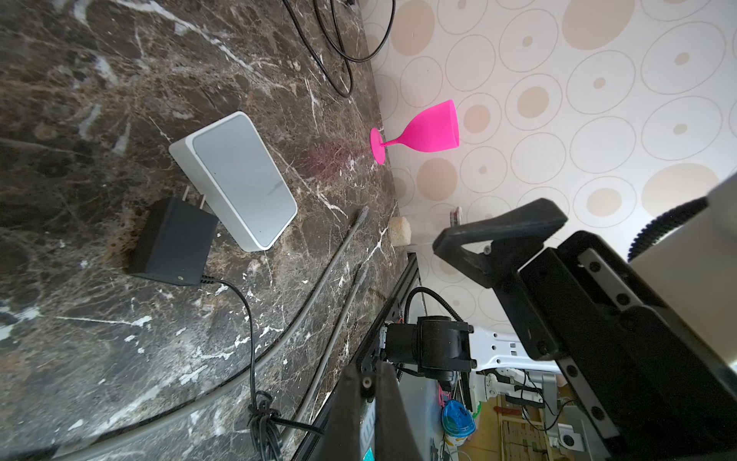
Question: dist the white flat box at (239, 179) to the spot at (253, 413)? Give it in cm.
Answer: 19.3

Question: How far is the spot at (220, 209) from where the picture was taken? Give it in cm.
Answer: 21.3

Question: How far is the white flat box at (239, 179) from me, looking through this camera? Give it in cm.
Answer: 21.8

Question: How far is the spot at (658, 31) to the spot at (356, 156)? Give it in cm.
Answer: 57.5

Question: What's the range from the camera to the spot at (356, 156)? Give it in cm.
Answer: 47.1

